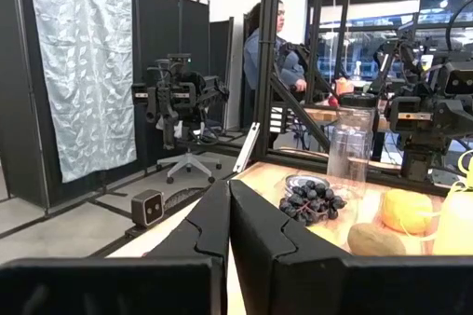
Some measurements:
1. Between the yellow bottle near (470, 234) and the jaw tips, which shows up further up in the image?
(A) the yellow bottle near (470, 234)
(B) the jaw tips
B
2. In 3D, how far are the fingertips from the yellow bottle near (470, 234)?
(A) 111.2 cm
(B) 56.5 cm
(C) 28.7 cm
C
